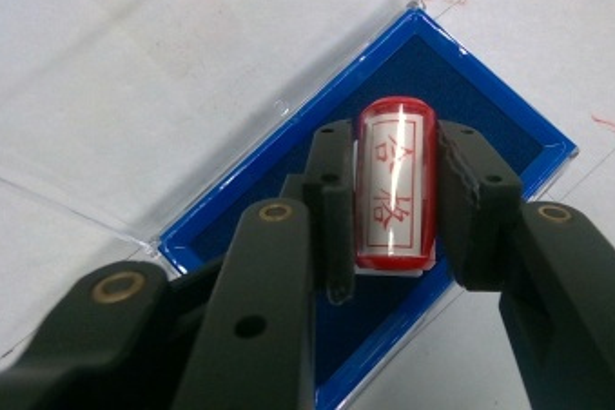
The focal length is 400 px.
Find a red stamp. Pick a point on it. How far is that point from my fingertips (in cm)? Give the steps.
Where the fingertips would meet: at (384, 175), depth ≈ 10.8 cm
Red stamp: at (394, 187), depth ≈ 10.4 cm
Ahead = object depth - fingertip depth = 10.4 - 10.8 = -0.4 cm
Right of the fingertips ≈ 0.3 cm
Down from the fingertips ≈ 0.3 cm
Straight-line distance = sqrt(ahead^2 + right^2 + down^2) = sqrt((-0.4)^2 + 0.3^2 + 0.3^2) = 0.6 cm
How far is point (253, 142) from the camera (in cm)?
16.0
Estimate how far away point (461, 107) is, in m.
0.149
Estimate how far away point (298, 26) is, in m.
0.170
